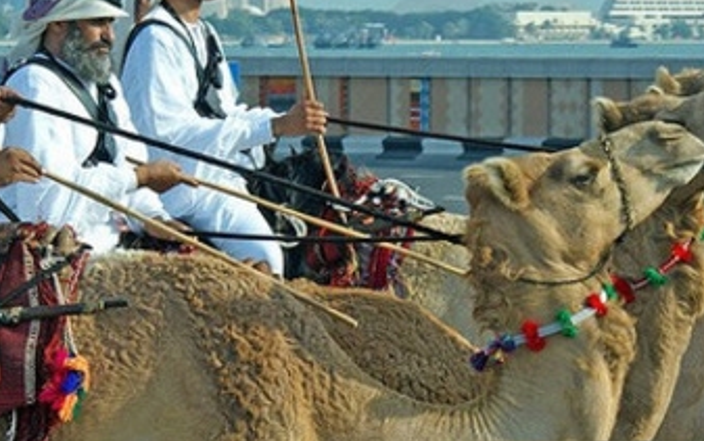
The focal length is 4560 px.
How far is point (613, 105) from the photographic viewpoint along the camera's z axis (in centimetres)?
1329

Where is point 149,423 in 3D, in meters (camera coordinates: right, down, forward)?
(-0.48, 0.48, 10.76)

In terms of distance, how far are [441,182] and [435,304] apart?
4422 cm

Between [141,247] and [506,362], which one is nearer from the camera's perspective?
[506,362]

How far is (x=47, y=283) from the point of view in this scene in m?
11.0

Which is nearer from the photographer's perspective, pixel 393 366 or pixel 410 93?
pixel 393 366

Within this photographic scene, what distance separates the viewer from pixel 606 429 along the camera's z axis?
10.7 meters

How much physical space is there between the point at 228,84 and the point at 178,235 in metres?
4.30

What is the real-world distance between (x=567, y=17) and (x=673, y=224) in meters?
36.0

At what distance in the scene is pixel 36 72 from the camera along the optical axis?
13.1 m

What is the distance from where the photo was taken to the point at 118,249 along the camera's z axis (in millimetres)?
12266

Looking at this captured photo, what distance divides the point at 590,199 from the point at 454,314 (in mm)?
5499

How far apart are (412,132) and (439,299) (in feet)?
4.30

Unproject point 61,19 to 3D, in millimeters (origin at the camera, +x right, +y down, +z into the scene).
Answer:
(-832, -574, 13045)

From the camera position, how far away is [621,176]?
10646 mm

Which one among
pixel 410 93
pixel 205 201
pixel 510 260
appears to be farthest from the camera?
pixel 410 93

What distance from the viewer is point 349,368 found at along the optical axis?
10.9 m

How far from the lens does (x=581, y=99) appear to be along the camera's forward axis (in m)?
66.2

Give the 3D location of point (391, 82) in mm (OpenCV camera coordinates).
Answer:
(598, -2078, 68697)

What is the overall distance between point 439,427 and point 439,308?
211 inches

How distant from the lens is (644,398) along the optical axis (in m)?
12.4

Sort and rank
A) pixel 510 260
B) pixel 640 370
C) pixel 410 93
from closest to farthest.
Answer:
1. pixel 510 260
2. pixel 640 370
3. pixel 410 93

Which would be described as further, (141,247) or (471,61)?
(471,61)
